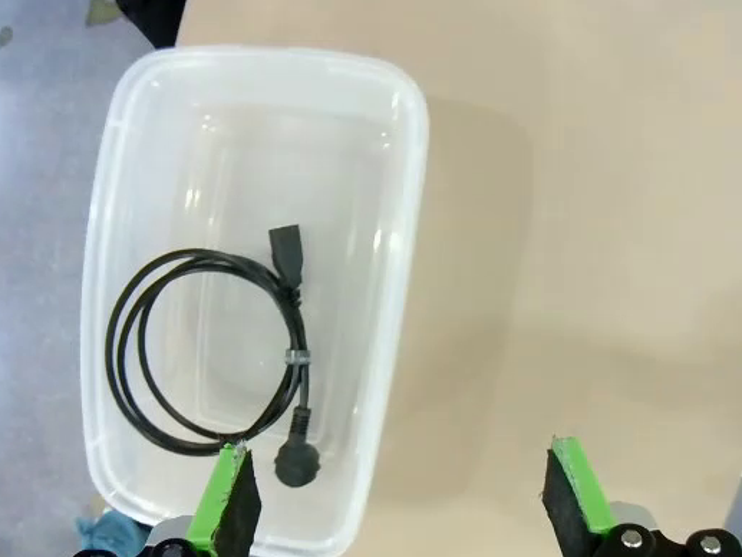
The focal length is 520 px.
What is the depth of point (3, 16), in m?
1.188
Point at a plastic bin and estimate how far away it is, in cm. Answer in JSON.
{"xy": [233, 144], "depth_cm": 38.9}
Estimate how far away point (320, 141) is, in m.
0.389
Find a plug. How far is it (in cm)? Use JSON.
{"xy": [286, 237], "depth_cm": 37.1}
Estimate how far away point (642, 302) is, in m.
0.408
